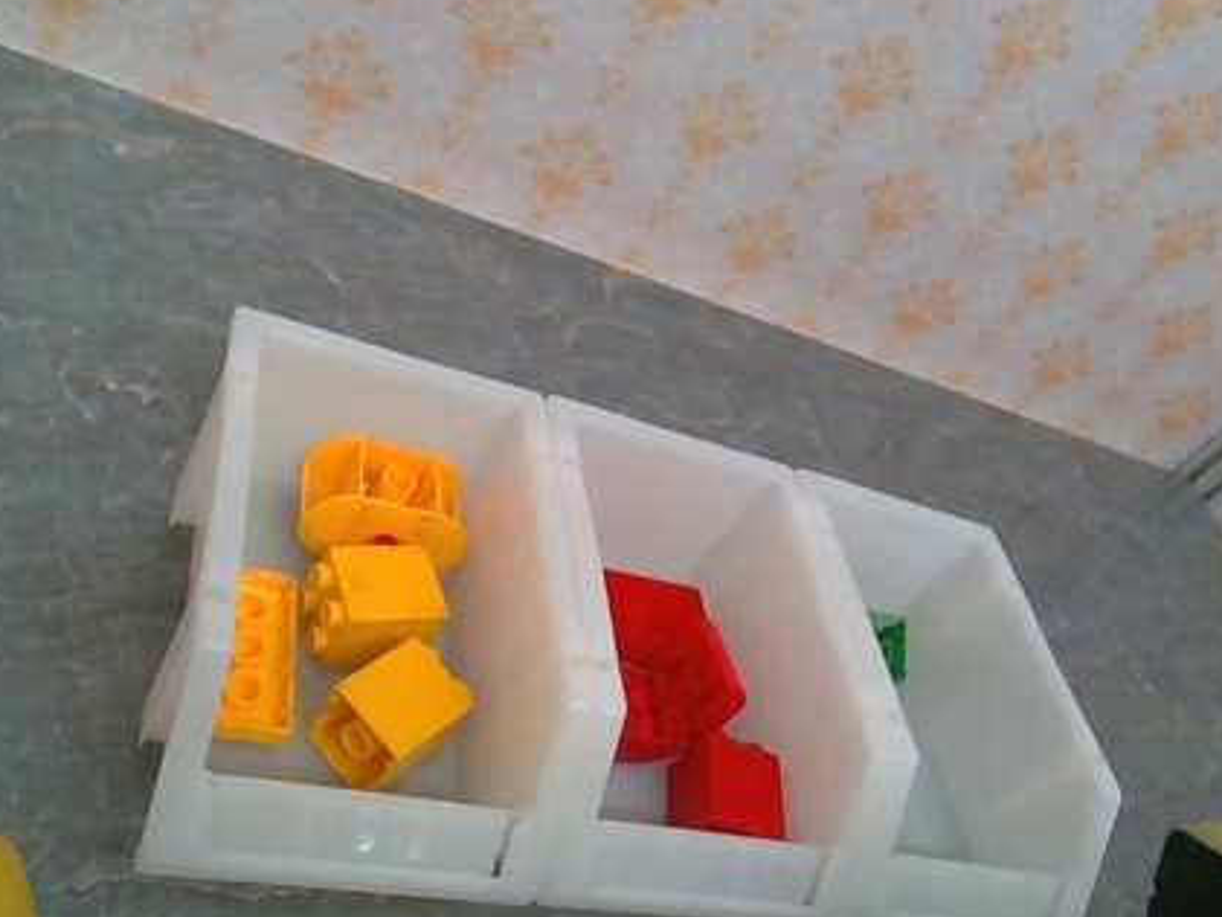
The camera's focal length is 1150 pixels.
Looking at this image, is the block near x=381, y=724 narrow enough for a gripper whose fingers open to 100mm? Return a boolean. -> true
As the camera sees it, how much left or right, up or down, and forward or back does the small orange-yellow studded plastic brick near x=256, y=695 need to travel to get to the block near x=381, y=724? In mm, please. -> 42mm right; 8mm down; 7mm back
